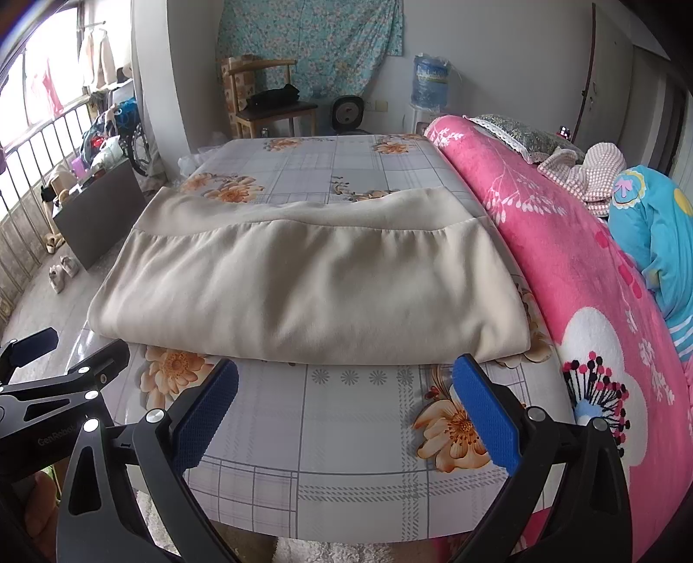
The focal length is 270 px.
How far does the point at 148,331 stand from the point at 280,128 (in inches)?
75.73

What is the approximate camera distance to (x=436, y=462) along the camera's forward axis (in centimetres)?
16.8

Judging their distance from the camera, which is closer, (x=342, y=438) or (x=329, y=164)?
(x=342, y=438)

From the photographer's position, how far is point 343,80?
4.861 feet

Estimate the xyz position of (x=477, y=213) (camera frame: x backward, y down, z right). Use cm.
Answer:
(-36.0, -11.2, 20.5)

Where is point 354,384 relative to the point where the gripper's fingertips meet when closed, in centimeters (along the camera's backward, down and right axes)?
(-8.8, 4.7, 0.8)

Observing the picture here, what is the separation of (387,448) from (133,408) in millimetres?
245

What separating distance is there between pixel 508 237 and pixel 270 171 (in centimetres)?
44.9

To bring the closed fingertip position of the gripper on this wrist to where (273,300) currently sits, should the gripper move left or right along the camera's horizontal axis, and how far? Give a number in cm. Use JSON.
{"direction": "left", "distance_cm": 5.9}

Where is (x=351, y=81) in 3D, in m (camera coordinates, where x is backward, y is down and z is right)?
(-1.481, -1.456, 0.055)

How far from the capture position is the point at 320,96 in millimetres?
1559

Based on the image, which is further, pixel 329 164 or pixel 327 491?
pixel 329 164

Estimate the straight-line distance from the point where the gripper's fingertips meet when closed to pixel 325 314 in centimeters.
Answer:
8.4

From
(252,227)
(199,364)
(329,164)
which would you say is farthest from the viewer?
(329,164)

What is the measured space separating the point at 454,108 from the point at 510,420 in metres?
2.169

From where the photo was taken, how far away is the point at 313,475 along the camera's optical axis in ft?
0.542

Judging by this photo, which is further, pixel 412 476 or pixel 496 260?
pixel 496 260

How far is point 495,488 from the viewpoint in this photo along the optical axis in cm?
14.4

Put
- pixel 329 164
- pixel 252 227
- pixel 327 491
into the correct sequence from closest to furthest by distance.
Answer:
pixel 327 491, pixel 252 227, pixel 329 164

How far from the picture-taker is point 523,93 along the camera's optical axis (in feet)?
4.263

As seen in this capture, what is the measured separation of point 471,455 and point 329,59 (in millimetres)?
2099

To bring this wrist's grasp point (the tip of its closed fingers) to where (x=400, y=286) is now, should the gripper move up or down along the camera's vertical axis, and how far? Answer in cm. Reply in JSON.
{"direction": "up", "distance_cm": 3.7}

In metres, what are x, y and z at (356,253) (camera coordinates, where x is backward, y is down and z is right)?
(-0.260, -0.033, 0.013)

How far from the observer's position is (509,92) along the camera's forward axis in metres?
1.329

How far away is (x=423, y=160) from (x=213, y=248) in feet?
1.473

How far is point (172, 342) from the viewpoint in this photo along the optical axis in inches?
8.36

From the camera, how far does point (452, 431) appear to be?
0.604 ft
